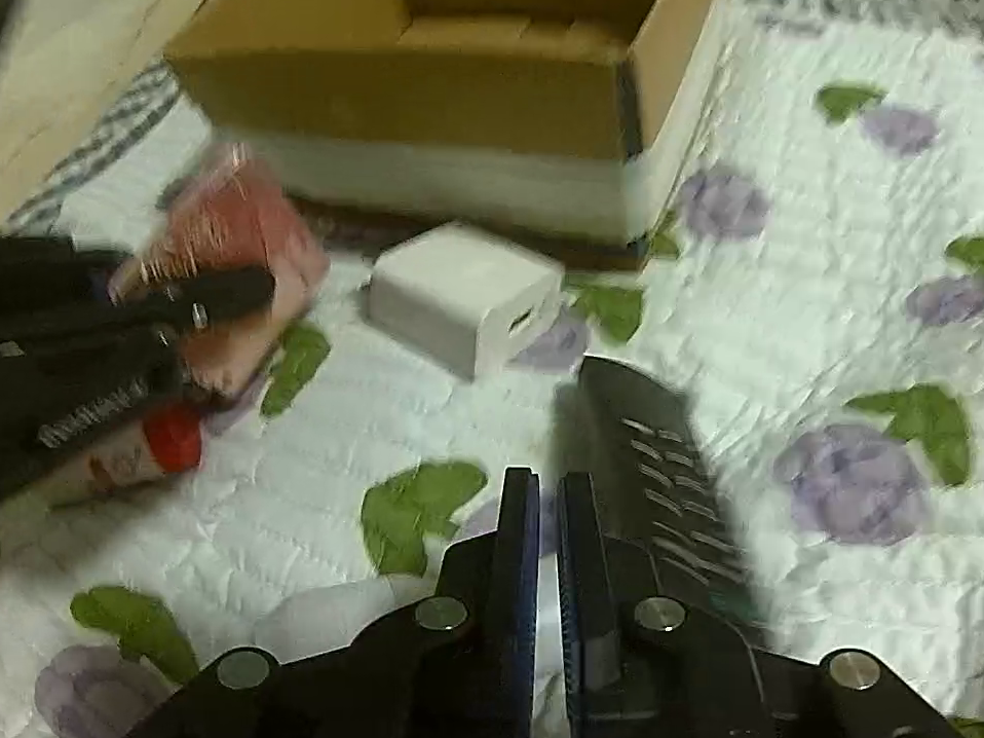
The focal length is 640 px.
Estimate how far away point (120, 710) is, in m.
0.124
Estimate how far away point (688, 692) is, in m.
0.066
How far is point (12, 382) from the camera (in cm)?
9.4
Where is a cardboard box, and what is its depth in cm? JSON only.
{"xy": [455, 6], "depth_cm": 37.3}
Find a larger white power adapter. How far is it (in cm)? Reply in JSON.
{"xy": [461, 294], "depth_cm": 20.5}
